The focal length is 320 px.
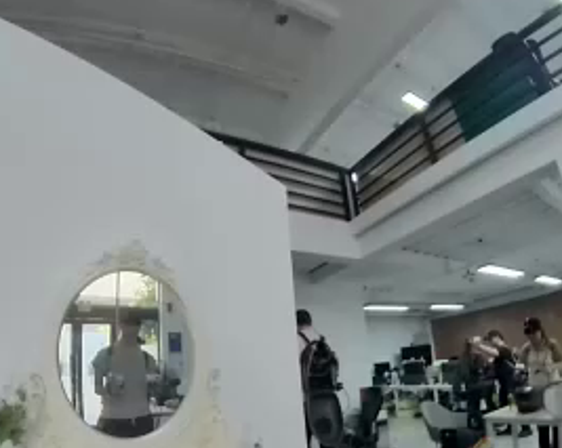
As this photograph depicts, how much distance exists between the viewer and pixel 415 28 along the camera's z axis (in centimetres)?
361.4

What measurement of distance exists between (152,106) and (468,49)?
241.27 inches

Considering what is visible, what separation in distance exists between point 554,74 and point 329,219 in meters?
2.752

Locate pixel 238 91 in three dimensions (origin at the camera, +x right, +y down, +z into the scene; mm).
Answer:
(-786, -2468, 5960)

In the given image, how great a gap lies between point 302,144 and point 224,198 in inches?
182.45

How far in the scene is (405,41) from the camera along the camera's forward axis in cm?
380.6

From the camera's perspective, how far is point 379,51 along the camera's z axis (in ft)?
13.389

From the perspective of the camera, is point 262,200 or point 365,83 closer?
point 262,200

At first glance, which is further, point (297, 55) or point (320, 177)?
point (297, 55)

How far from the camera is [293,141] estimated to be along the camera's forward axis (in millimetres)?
6118

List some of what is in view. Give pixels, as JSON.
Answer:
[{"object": "mirror", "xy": [125, 354]}]

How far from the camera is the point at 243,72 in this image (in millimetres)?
5577

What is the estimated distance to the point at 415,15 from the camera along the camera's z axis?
3.509 metres

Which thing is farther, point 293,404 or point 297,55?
point 297,55

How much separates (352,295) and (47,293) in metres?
5.022

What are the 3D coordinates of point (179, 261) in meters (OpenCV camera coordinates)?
(-0.380, 0.133, 1.178)

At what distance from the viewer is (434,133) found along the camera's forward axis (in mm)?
3250

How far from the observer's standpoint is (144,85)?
18.135 feet
